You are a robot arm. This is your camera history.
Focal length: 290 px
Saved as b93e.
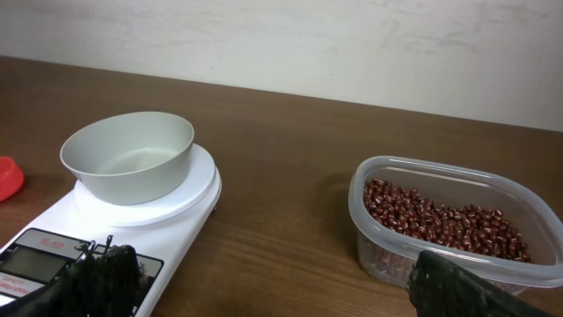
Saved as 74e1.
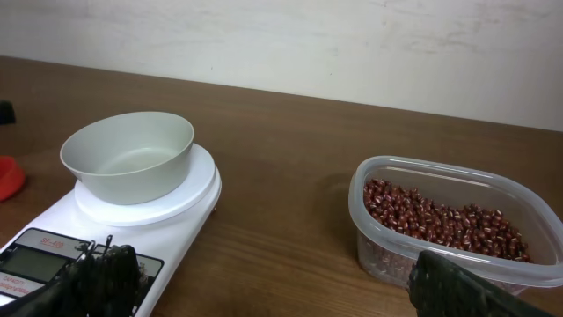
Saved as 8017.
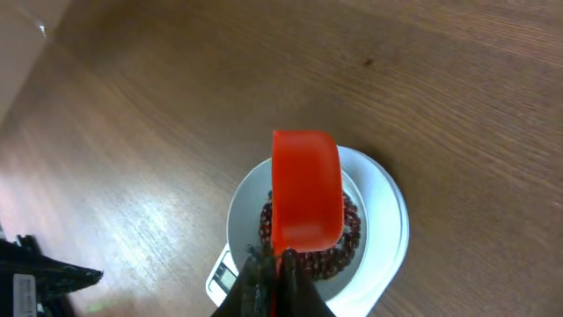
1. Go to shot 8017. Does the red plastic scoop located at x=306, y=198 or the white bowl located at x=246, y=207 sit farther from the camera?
The white bowl
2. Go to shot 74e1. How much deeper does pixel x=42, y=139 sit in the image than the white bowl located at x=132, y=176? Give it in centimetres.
19.2cm
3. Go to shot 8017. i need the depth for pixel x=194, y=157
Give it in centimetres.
40.2cm
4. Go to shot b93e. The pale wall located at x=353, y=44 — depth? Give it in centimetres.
54.0cm
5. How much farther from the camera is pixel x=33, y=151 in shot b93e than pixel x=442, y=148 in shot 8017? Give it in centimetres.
14.0cm
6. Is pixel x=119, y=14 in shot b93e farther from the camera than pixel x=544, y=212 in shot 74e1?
Yes
